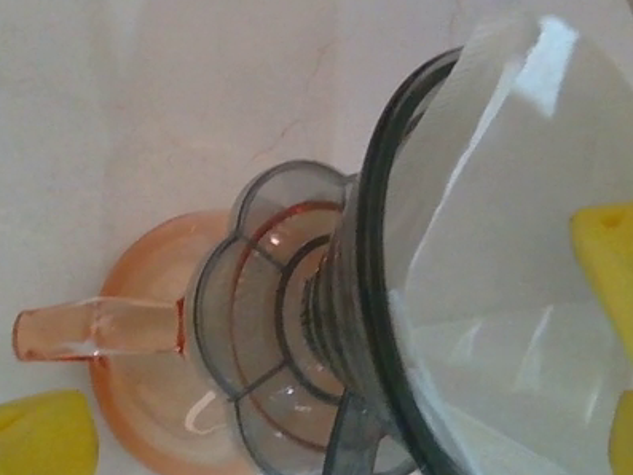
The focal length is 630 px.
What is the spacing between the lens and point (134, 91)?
26.4cm

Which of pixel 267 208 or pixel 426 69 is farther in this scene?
pixel 267 208

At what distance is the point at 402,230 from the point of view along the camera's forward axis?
107 millimetres

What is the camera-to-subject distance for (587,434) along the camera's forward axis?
0.391 ft

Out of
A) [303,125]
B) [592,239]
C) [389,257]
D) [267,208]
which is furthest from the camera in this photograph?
[303,125]

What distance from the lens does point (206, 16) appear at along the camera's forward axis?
29.3 centimetres

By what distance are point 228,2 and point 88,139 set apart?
105mm

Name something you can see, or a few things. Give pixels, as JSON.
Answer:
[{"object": "white paper filter", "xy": [518, 222]}]

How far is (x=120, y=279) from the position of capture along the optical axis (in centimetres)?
23.9

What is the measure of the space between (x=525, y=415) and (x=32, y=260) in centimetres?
18.2

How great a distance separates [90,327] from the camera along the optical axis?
0.162 meters

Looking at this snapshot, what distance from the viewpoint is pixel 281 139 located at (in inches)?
11.91

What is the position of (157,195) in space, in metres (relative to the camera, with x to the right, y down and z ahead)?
(-0.065, -0.018, 0.260)

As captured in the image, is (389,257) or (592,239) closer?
(389,257)

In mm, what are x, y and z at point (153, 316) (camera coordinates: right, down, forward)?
(-43, 21, 172)

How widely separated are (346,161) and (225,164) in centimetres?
7.0

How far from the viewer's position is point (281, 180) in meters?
0.183

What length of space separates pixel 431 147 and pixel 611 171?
5.7cm
